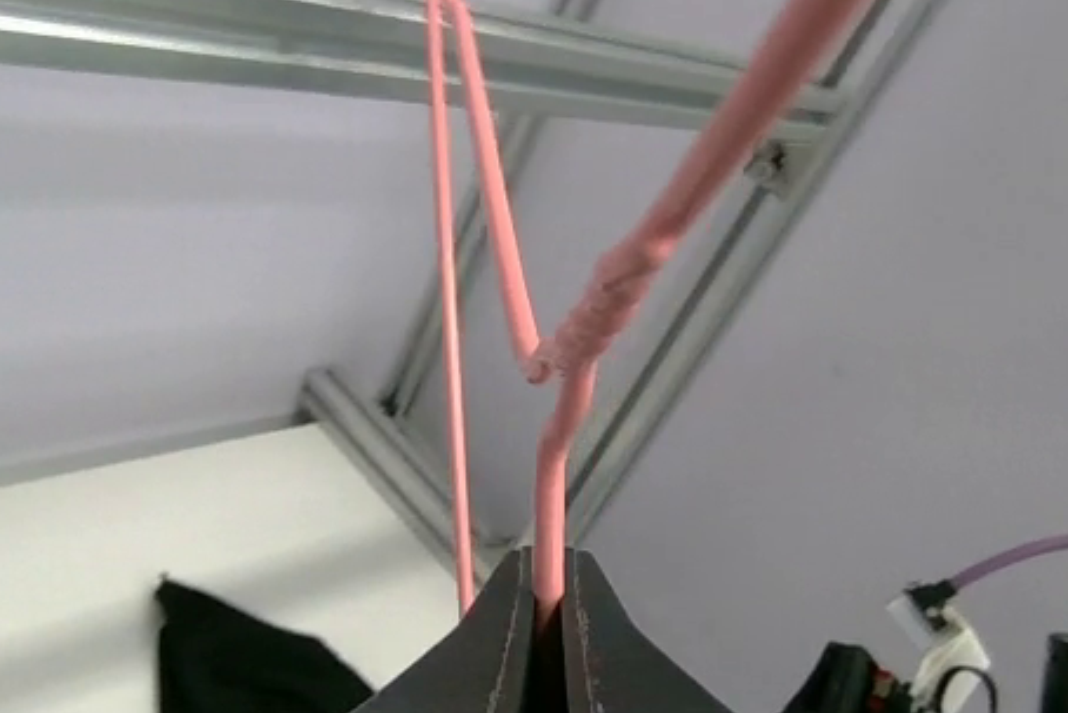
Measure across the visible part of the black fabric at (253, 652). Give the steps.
True span ≈ 12.3 cm
Edge pixels: (158, 652), (332, 652)
Span in pixels = 332 - 158 = 174 px
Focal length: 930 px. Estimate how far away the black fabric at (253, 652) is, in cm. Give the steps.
Distance = focal length × true span / span in pixels = 930 × 12.3 / 174 = 65.7 cm
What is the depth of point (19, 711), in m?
0.582
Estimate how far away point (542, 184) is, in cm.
85.6
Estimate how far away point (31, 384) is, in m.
0.701
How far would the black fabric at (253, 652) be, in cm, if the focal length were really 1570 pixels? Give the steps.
Distance = focal length × true span / span in pixels = 1570 × 12.3 / 174 = 111.0 cm
